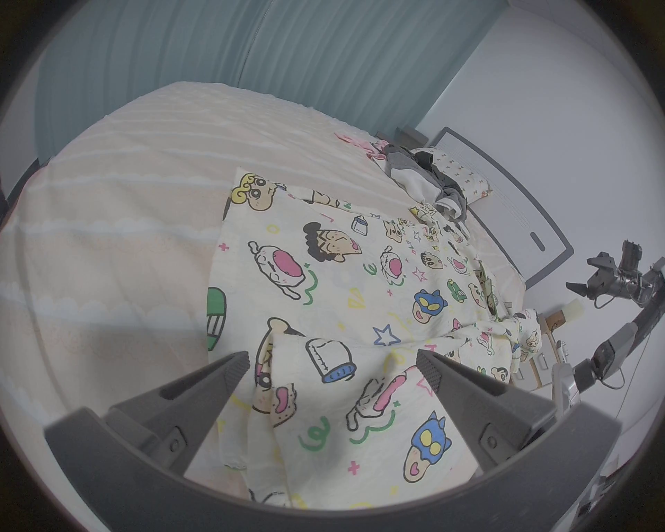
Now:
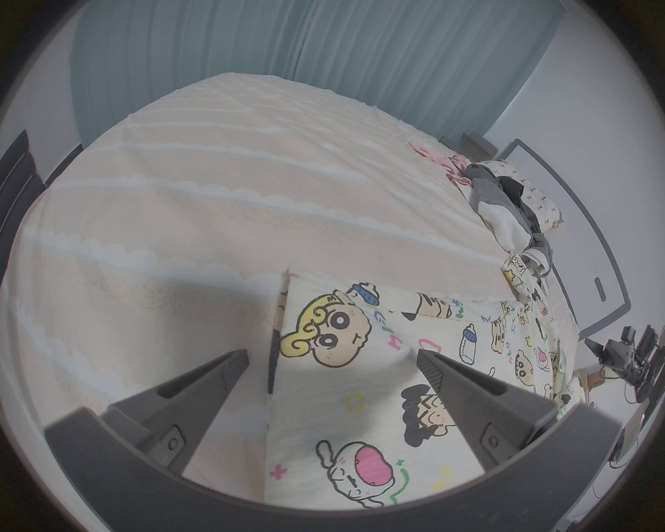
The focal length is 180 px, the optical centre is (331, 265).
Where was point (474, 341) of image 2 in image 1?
[365, 225]
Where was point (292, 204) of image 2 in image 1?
[239, 158]
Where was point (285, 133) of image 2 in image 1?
[233, 125]
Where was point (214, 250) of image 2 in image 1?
[196, 172]
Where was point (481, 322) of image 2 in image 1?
[371, 217]
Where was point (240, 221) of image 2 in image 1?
[209, 163]
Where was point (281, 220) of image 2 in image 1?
[232, 163]
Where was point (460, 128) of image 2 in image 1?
[393, 123]
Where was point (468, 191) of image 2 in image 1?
[383, 163]
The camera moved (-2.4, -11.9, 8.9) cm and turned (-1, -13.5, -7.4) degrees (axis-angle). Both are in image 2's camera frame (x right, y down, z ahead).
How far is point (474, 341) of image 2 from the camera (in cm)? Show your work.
Match in image 1: (365, 225)
Lens distortion: too large to triangulate
Depth ≈ 13.0 cm
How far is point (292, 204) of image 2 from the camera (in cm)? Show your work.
Match in image 1: (239, 158)
Lens distortion: too large to triangulate
Depth ≈ 14.8 cm
